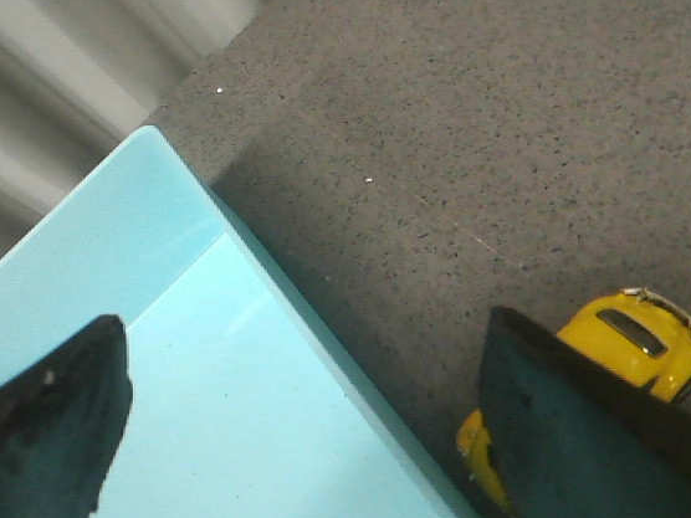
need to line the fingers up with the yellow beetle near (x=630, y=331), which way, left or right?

right

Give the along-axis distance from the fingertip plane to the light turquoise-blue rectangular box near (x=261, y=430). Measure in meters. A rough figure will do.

approximately 0.16 m

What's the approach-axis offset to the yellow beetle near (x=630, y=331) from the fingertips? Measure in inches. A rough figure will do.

approximately 4 in

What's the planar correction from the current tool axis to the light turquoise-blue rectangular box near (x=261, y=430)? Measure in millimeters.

left: 17 mm, down: 147 mm

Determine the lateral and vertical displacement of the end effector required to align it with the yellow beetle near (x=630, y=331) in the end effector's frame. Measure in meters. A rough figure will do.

right: 0.13 m, down: 0.05 m

